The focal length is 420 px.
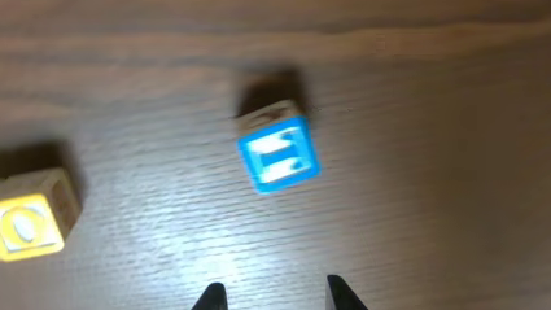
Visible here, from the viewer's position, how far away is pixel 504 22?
211 millimetres

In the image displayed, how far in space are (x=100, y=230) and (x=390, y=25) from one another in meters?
0.18

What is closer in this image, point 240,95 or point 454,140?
point 240,95

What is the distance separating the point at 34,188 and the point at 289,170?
11.7cm

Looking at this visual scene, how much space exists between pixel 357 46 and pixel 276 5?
0.04 meters

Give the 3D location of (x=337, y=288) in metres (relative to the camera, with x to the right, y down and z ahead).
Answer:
(0.013, 0.027, 0.085)

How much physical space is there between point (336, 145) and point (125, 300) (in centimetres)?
15.1

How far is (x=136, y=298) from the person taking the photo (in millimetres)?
242

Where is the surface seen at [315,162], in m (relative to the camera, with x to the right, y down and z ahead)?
(0.018, 0.004, 0.193)

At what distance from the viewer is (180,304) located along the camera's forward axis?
0.25 metres

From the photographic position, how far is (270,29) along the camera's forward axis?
19.7cm

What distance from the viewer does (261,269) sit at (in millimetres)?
246

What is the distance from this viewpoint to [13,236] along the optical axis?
185 mm

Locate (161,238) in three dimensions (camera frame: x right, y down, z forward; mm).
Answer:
(-63, 46, 230)

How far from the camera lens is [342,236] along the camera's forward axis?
9.64 inches

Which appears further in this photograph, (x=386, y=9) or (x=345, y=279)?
(x=345, y=279)

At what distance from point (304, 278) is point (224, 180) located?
0.263 ft

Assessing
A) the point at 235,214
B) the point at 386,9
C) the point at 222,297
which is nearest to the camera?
the point at 222,297

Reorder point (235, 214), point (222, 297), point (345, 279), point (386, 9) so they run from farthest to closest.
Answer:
point (345, 279), point (235, 214), point (386, 9), point (222, 297)

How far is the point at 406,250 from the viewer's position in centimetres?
25.4

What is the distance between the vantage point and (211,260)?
23.9cm

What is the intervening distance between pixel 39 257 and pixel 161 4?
0.493 feet
